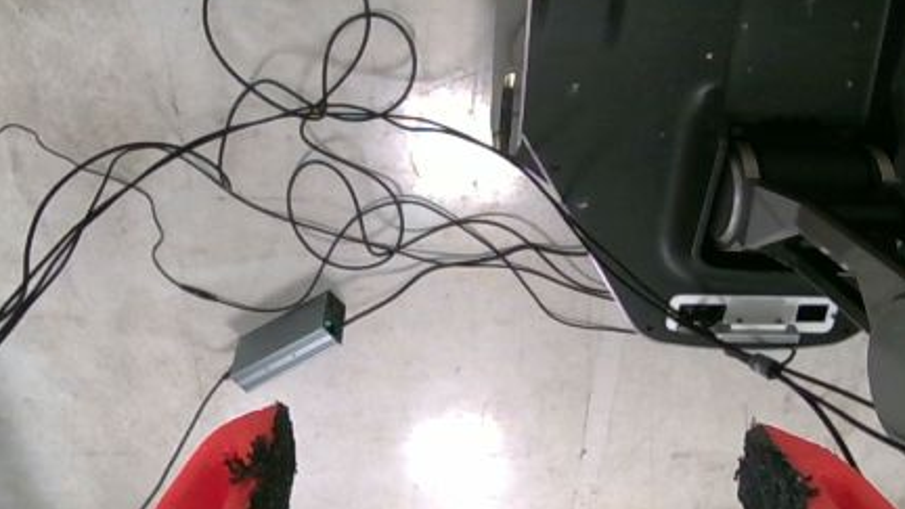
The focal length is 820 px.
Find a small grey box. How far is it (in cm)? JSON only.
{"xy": [311, 327], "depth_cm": 134.0}
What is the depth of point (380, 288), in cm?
139.8
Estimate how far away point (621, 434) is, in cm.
163.0
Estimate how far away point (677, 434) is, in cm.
163.3
